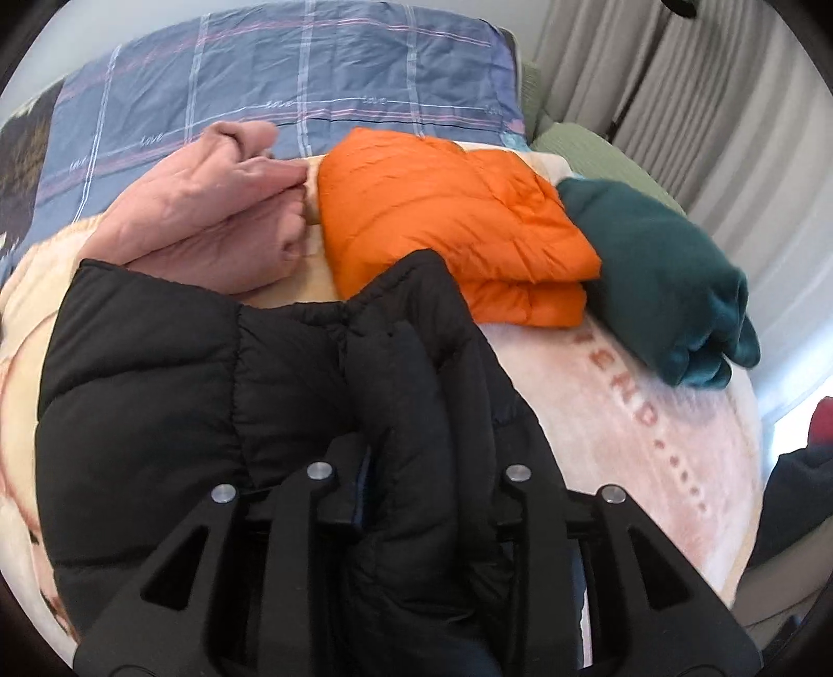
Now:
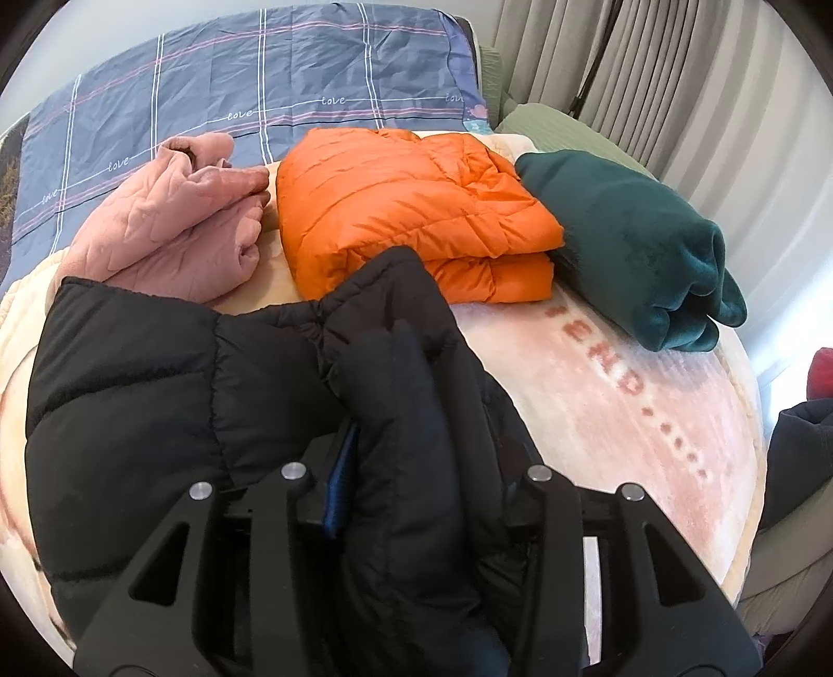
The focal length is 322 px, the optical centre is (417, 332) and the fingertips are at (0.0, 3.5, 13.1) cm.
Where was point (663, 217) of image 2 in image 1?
[693, 259]
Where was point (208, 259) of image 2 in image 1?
[248, 250]
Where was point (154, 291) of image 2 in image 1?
[179, 278]
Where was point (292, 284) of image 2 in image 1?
[332, 286]
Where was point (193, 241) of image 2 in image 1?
[231, 229]
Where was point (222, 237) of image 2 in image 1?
[263, 229]
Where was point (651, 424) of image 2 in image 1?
[660, 455]
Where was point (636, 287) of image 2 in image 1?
[661, 323]
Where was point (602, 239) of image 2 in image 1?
[634, 274]
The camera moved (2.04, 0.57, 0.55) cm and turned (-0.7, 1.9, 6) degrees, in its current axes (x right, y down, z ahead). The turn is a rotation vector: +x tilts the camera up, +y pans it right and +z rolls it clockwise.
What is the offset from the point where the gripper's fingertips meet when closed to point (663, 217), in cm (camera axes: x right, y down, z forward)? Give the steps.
Same point in image 1: (693, 259)
Lens distortion: noticeable, but triangulation still works here
With the camera's turn undone = (693, 259) rotated by (0.7, -1.9, -6) degrees = (667, 230)
Parallax in y = 230 − 217 = 13 px
Pixels from centre = 230 − 332 = -102 px
Depth = (focal length × move down − pixels from centre × move ahead) ÷ parallax = (322 × 0.57 − (-102) × 0.55) ÷ 13 = (183.54 − (-56.1)) ÷ 13 = 239.64 ÷ 13 = 18.4 cm
Right of the camera ≈ 19.2 cm
Down from the camera ≈ -9.0 cm
From the fingertips = (right, down, depth) − fingertips = (19.2, -9.0, 18.4) − (0.0, 3.5, 13.1) = (19.2, -12.5, 5.3) cm
Would the fingertips close on that exact spot? no
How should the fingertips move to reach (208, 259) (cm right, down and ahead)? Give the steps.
Same point in image 1: (248, 250)
Lens distortion: too large to triangulate
Depth ≈ 21.7 cm
Right of the camera ≈ -17.0 cm
Down from the camera ≈ -5.9 cm
From the fingertips = (right, down, depth) − fingertips = (-17.0, -5.9, 21.7) − (0.0, 3.5, 13.1) = (-17.0, -9.4, 8.6) cm
Would the fingertips close on that exact spot? no
